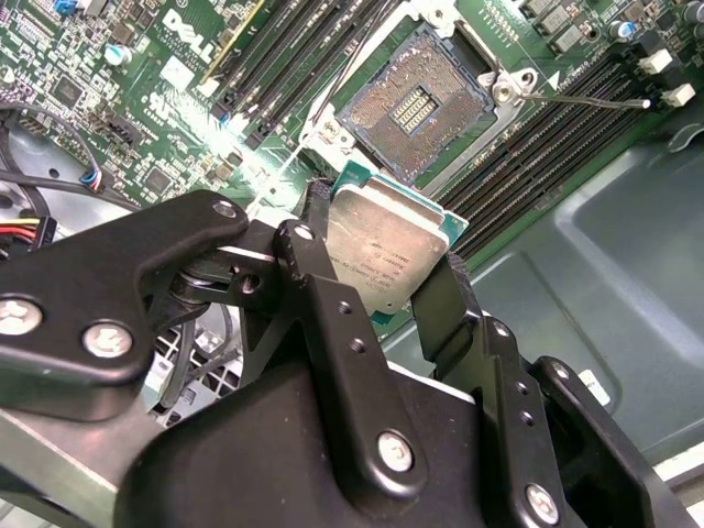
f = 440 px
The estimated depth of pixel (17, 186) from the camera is 22.3 centimeters.
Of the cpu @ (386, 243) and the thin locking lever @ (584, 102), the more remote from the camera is the thin locking lever.
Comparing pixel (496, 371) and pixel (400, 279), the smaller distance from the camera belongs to pixel (496, 371).
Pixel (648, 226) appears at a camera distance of 18.4 centimeters.
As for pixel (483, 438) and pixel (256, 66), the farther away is pixel (256, 66).
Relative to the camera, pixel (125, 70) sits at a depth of 21.0 centimeters.
